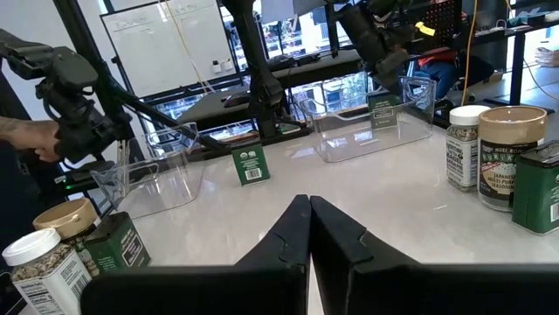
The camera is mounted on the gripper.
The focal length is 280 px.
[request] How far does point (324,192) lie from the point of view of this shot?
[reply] 45.5 centimeters
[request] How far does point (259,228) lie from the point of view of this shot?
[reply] 40.3 centimeters
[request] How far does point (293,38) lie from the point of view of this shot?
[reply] 255.5 centimeters
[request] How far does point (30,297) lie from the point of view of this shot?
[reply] 28.6 centimeters
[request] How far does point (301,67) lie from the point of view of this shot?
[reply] 108.3 centimeters
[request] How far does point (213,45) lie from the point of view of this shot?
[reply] 320.4 centimeters
